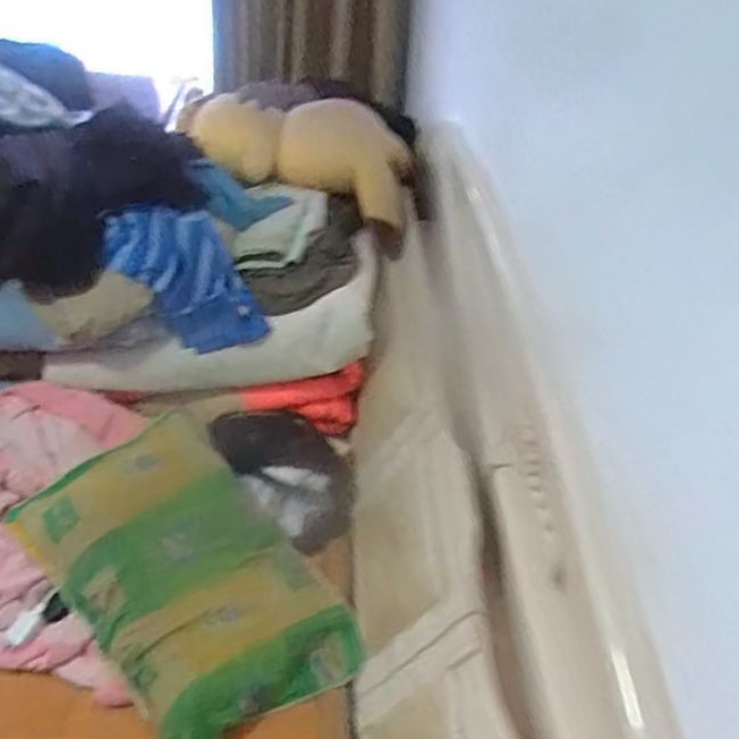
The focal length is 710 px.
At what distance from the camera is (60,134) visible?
1466 millimetres

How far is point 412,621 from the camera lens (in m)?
1.135

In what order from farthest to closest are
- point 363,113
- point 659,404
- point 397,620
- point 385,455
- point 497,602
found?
point 659,404
point 363,113
point 385,455
point 397,620
point 497,602

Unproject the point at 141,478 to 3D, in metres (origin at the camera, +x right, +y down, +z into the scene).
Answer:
(-0.427, 0.204, 1.334)

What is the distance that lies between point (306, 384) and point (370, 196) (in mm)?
589

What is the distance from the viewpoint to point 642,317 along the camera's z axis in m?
2.081

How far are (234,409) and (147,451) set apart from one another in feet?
0.790

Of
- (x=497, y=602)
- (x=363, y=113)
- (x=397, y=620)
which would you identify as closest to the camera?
(x=497, y=602)

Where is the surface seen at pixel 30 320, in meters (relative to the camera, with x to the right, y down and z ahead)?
(-0.671, -0.098, 1.394)

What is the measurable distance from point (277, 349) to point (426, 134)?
30.98 inches

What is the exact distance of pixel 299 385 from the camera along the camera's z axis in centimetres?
153.5

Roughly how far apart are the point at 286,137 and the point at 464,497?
1044 mm

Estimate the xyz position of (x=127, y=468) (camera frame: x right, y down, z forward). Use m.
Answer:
(-0.455, 0.185, 1.338)

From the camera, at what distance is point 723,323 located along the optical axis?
1.961 m

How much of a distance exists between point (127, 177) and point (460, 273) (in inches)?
34.50

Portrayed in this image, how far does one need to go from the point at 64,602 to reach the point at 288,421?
544 millimetres

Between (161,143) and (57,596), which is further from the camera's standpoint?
(161,143)

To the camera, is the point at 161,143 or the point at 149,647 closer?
the point at 149,647

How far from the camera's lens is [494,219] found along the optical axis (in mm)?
1849

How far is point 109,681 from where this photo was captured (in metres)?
1.203

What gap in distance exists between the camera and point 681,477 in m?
1.957

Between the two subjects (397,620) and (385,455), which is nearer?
(397,620)

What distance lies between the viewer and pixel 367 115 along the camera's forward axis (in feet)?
5.701
